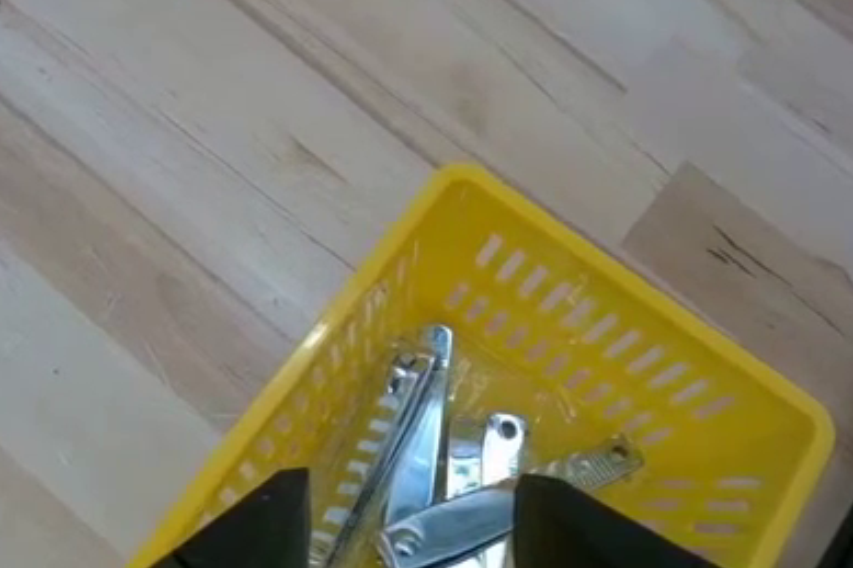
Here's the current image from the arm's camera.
The distance separating the yellow tray seen at (674,351) from the fingertips is 9.7 cm.
